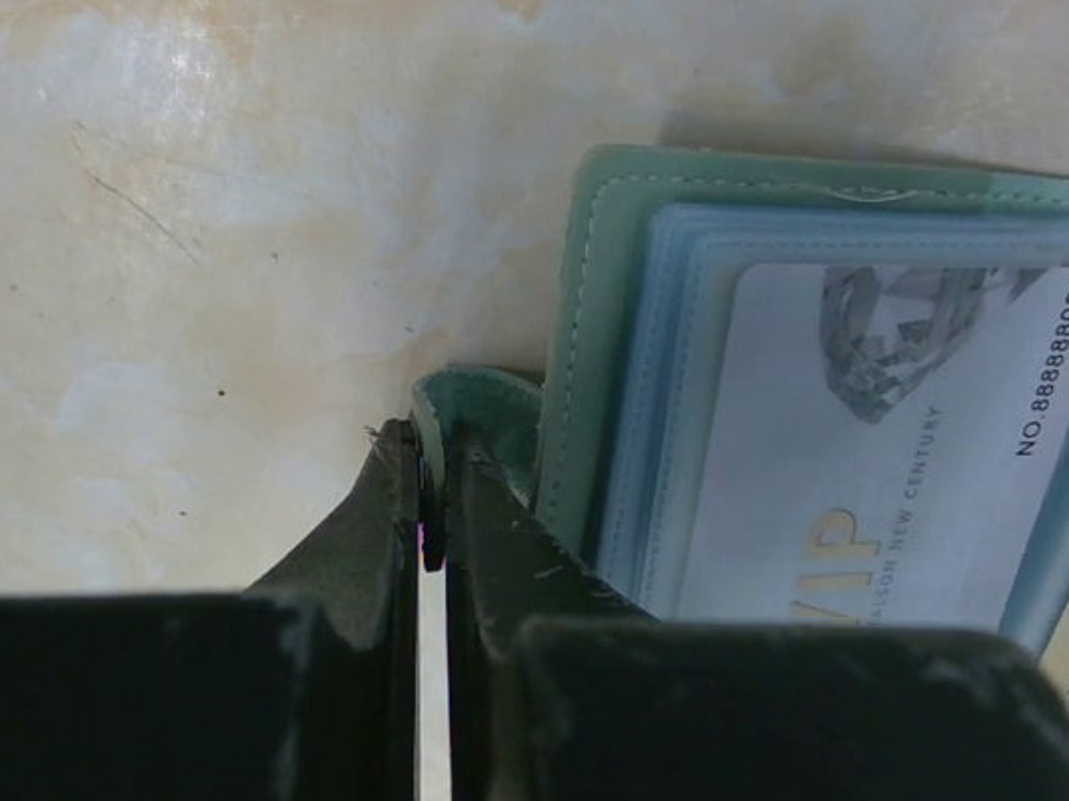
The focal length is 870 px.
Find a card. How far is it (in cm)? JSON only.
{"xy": [900, 384], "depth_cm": 12.7}
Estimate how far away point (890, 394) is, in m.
0.128
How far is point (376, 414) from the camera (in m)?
0.154
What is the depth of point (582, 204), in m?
0.129
